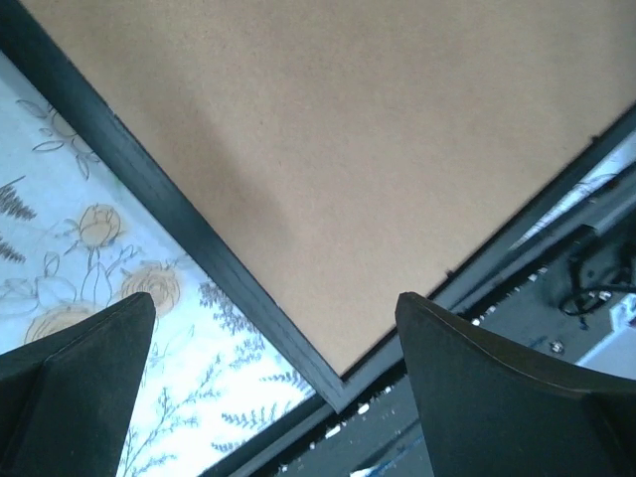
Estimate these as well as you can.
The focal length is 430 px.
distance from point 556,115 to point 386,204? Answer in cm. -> 13.6 centimeters
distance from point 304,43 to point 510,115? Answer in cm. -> 13.7 centimeters
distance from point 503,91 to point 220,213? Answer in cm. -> 17.6 centimeters
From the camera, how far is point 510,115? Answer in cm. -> 25.9 centimeters
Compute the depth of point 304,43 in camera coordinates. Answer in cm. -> 19.2 centimeters
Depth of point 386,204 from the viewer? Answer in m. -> 0.232 meters
